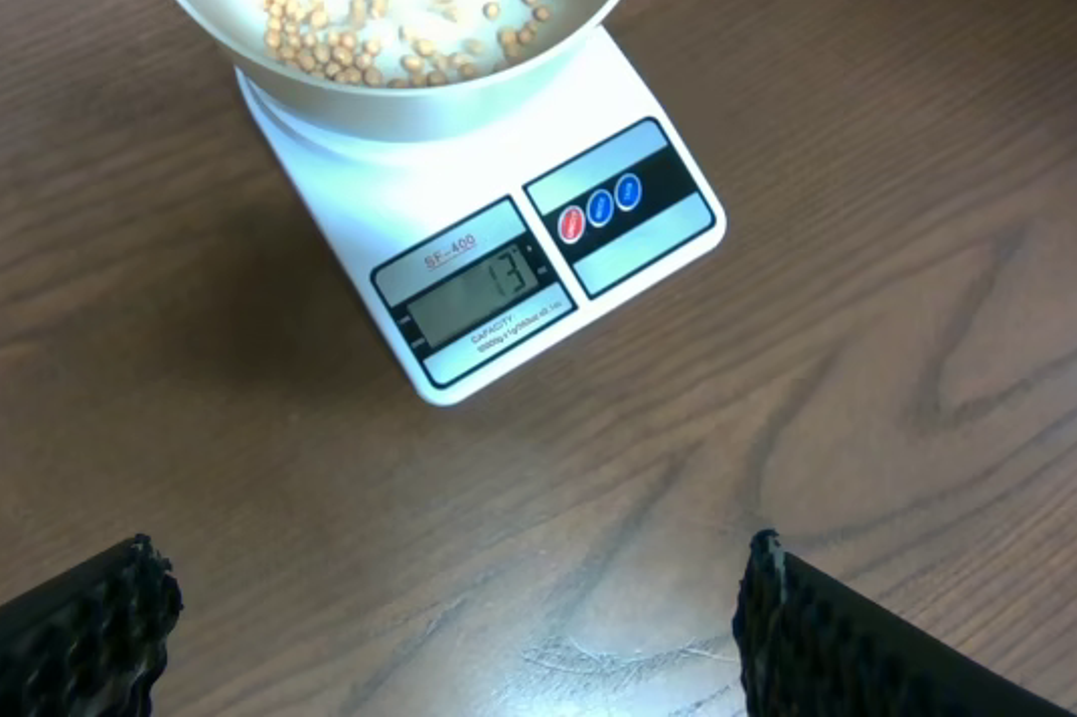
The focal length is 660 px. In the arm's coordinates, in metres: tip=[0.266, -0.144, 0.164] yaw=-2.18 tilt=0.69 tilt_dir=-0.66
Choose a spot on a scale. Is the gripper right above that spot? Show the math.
Scale: at (504, 226)
Going straight down, the gripper lands at: (441, 538)
Gap right in the image ≈ 0.023 m
Gap up in the image ≈ 0.124 m
Image right, in the arm's axes = (cos(yaw), sin(yaw)) = (cos(-2.18), sin(-2.18)) = (-0.572, -0.820)
Image up, in the arm's axes = (-sin(yaw), cos(yaw)) = (0.820, -0.572)
Move = gap right × image right + gap up × image up = 0.023 × (-0.572, -0.820) + 0.124 × (0.820, -0.572) = (0.089, -0.090) m
New position = tip + move = (0.266, -0.144) + (0.089, -0.090) = (0.355, -0.234) m
Length of the move = √(0.089² + (-0.090)²) = 0.127 m
Lined up (within 0.02 m)? 0.127 ≥ 0.02, so no
